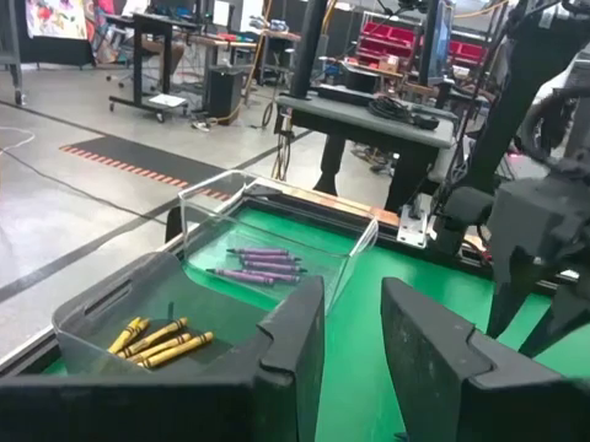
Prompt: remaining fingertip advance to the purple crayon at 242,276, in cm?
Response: 37.6 centimetres

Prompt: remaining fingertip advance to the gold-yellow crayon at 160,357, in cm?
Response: 21.4 centimetres

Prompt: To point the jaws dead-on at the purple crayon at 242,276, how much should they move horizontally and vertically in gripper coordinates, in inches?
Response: left: 4.4 inches / down: 7.5 inches

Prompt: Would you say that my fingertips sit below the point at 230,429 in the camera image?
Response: no

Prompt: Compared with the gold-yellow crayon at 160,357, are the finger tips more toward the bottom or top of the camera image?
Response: top

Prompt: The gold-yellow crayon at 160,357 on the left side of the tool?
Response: yes

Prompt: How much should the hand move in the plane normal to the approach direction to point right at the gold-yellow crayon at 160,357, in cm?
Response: left: 16.1 centimetres / down: 19.2 centimetres

